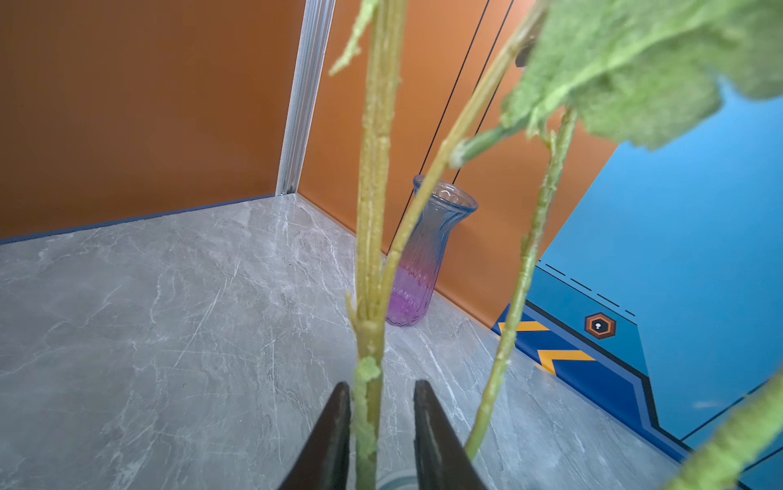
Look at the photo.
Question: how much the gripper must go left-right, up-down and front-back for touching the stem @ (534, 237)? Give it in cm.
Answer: 7.5 cm right, 2.8 cm up and 5.6 cm forward.

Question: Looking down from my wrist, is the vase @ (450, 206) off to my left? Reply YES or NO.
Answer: NO.

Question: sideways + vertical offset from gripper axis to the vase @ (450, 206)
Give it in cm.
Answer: 9.4 cm right and 4.3 cm down.

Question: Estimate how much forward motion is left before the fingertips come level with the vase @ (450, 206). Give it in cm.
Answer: 27.9 cm.

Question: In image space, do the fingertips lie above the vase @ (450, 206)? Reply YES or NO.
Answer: NO.

